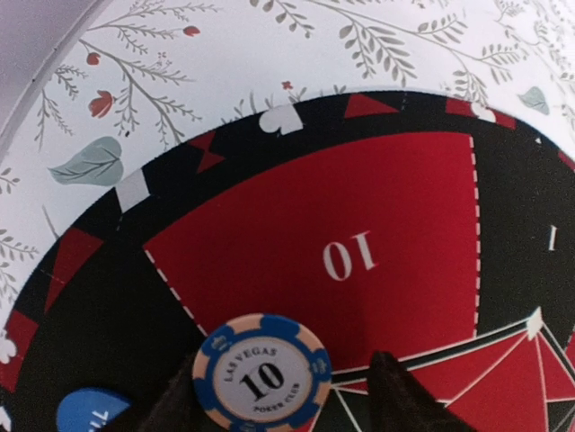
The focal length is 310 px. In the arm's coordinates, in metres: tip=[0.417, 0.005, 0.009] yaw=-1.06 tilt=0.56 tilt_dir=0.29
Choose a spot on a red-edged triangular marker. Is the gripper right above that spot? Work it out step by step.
Red-edged triangular marker: pixel (362, 105)
Going straight down, the gripper lands at: (285, 367)
Gap right in the image: about 0.031 m
Gap up in the image: about 0.094 m
Image right, in the arm's axes = (cos(yaw), sin(yaw)) = (cos(-1.06), sin(-1.06)) = (0.489, -0.872)
Image up, in the arm's axes = (-sin(yaw), cos(yaw)) = (0.872, 0.489)
Move = gap right * image right + gap up * image up = 0.031 * (0.489, -0.872) + 0.094 * (0.872, 0.489) = (0.097, 0.019) m
New position = tip + move = (0.417, 0.005) + (0.097, 0.019) = (0.514, 0.024) m
Length of the move = sqrt(0.097^2 + 0.019^2) = 0.099 m
Lined up (within 0.02 m)? 0.099 >= 0.02, so no
